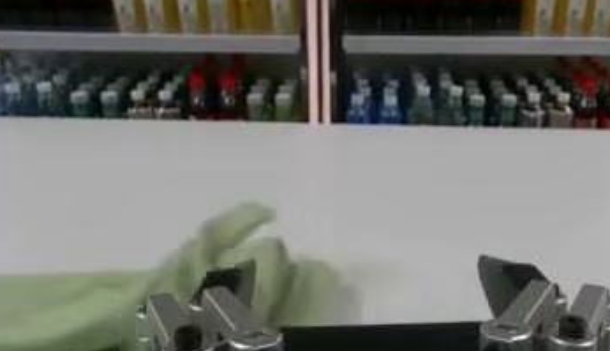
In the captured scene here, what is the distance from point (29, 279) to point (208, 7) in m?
1.12

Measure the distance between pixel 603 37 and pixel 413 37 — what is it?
0.46 meters

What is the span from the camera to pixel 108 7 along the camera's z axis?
1445 millimetres

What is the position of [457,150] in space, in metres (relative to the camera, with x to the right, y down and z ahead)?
(0.149, -0.024, 0.556)

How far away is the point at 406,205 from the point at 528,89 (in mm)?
1128

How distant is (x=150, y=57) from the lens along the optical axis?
66.85 inches

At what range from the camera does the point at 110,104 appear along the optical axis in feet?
4.96

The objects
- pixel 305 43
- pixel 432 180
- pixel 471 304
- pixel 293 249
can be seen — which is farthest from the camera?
pixel 305 43

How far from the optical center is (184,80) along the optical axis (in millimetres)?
1610

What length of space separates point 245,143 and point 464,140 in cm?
21.8

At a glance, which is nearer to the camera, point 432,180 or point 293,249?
point 293,249

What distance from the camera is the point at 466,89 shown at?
147.0 centimetres

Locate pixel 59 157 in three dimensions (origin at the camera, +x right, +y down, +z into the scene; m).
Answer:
(-0.218, -0.015, 0.558)

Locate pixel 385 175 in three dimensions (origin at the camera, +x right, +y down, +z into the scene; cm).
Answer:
(7.2, 0.0, 51.0)

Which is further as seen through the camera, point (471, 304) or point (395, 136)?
point (395, 136)

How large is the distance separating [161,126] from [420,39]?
0.88 meters

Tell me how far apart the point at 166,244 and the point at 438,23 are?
3.685 ft

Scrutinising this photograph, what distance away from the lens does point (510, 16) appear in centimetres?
135.6

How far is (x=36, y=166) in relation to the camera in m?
0.54

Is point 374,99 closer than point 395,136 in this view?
No

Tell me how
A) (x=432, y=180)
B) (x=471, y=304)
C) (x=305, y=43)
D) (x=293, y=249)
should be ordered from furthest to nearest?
(x=305, y=43) > (x=432, y=180) > (x=293, y=249) > (x=471, y=304)

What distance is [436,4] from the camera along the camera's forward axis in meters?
1.36

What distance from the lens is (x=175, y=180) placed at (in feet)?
1.67
